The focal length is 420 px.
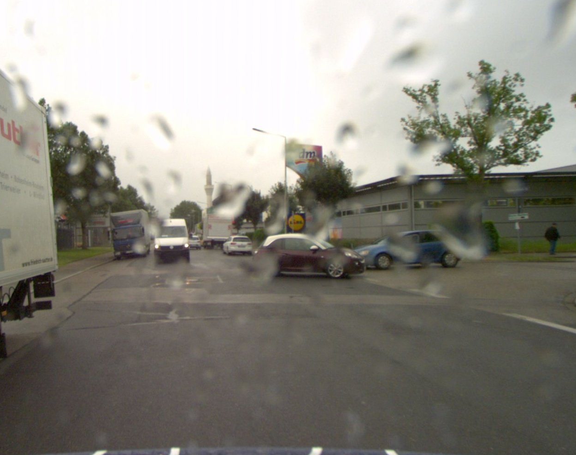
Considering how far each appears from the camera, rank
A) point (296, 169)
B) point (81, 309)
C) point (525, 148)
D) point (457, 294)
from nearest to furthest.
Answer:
point (81, 309)
point (457, 294)
point (525, 148)
point (296, 169)

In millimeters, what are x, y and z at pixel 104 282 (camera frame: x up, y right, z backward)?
(-2016, -6638, -13933)

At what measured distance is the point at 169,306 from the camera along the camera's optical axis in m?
9.51

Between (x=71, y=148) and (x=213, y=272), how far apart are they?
53.5 feet

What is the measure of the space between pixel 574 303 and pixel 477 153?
1252 cm

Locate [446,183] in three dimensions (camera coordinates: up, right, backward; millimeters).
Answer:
(2919, 9898, -32285)

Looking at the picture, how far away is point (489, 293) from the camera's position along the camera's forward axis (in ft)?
40.2

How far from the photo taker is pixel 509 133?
2275 centimetres

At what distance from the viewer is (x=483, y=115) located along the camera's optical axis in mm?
25350

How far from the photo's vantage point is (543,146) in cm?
2560

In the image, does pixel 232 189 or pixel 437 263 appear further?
pixel 232 189

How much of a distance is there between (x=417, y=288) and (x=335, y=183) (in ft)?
55.9

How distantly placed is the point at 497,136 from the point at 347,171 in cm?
966

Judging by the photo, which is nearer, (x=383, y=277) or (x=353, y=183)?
(x=383, y=277)

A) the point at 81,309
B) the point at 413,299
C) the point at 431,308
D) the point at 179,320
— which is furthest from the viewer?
the point at 413,299

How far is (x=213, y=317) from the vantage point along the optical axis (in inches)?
330

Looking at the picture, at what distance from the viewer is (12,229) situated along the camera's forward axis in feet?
15.3

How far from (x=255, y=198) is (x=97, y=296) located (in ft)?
140

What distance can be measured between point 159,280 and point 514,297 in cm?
1024

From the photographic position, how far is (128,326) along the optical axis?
7386mm

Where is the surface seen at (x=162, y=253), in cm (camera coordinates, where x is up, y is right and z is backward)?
(-144, -694, -2191)

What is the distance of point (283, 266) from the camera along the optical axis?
1442 centimetres

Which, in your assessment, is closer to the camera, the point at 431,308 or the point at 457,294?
the point at 431,308
